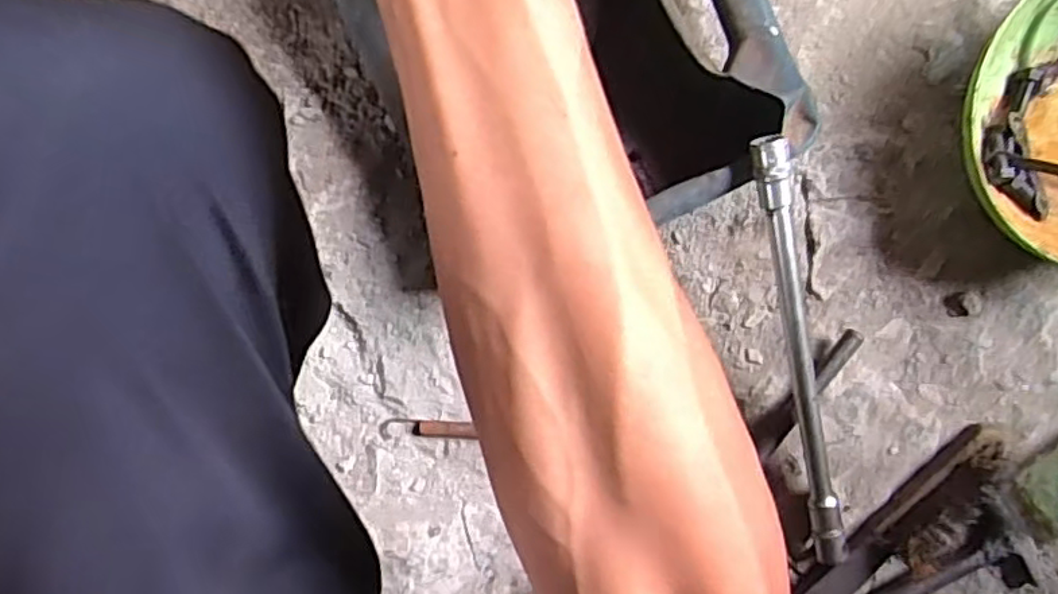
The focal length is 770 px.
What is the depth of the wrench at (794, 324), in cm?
49.4
